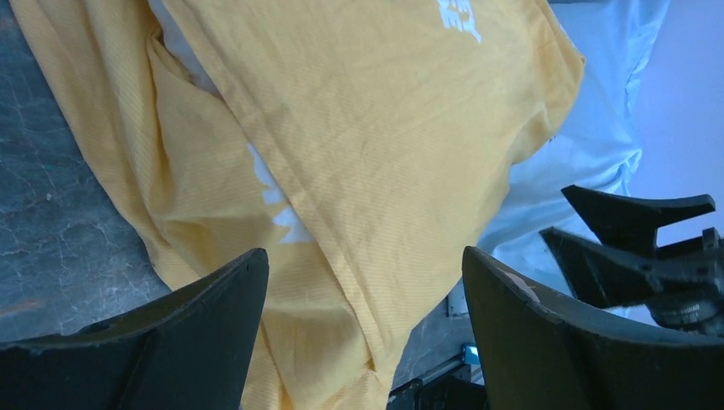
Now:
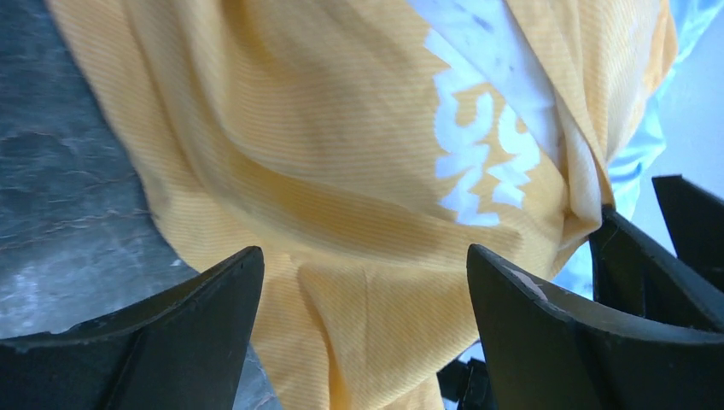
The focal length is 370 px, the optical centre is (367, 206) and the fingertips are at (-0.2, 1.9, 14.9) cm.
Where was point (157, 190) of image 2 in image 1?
[151, 247]
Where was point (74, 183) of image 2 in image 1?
[104, 249]
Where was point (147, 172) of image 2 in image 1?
[145, 237]
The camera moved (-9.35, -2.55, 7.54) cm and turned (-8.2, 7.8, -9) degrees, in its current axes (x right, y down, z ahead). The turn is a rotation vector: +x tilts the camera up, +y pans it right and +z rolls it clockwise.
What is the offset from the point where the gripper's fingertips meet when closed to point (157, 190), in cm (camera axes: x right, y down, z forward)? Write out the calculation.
Same point in image 1: (151, 247)
Lens distortion: small
Without the rotation = (151, 247) rotated by (8.2, -7.8, 9) degrees = (77, 154)
Disparity in x = 77 - 157 = -80 px
Pixels from centre = 77 - 367 = -290 px
Depth = (focal length · move right - pixels from centre · move ahead) / disparity = (370 · (-9.35) - (-290) · 7.54) / (-80) = (-3459.5 - (-2186.6)) / (-80) = -1272.9 / (-80) = 15.9 cm
Right of the camera = (x - centre x) · depth / focal length = (157 - 367) · 15.9 / 370 = -9.0 cm
Down from the camera = (y - centre y) · depth / focal length = (190 - 206) · 15.9 / 370 = -0.7 cm
Offset = (right, down, depth) - fingertips = (-9.0, -0.7, 15.9) - (-0.2, 1.9, 14.9) = (-8.8, -2.6, 1.0) cm
Between the fingers? no
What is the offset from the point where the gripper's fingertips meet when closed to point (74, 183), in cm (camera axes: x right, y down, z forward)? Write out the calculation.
Same point in image 1: (104, 249)
Lens distortion: small
Without the rotation = (104, 249) rotated by (8.2, -7.8, 9) degrees = (19, 147)
Disparity in x = 19 - 74 = -55 px
Pixels from centre = 19 - 367 = -348 px
Depth = (focal length · move right - pixels from centre · move ahead) / disparity = (370 · (-9.35) - (-348) · 7.54) / (-55) = (-3459.5 - (-2623.92)) / (-55) = -835.58 / (-55) = 15.2 cm
Right of the camera ≈ -12.2 cm
Down from the camera ≈ -1.0 cm
Offset = (right, down, depth) - fingertips = (-12.2, -1.0, 15.2) - (-0.2, 1.9, 14.9) = (-12.0, -2.9, 0.3) cm
Between the fingers? no
